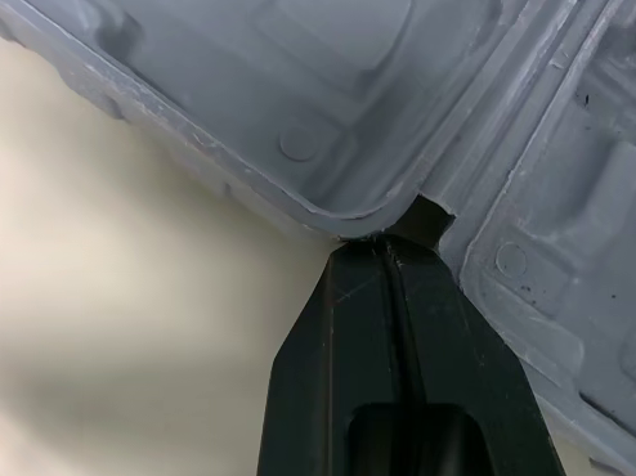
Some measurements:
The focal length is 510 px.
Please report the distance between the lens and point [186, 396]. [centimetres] About 9.4 centimetres
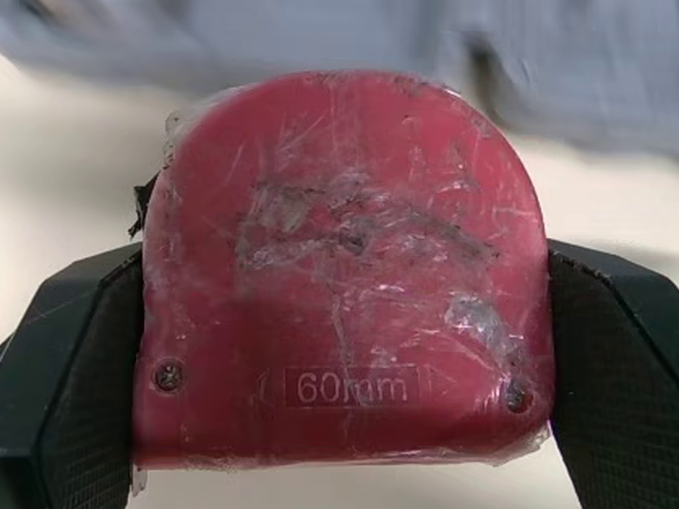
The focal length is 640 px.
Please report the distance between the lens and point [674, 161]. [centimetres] About 16.2 centimetres
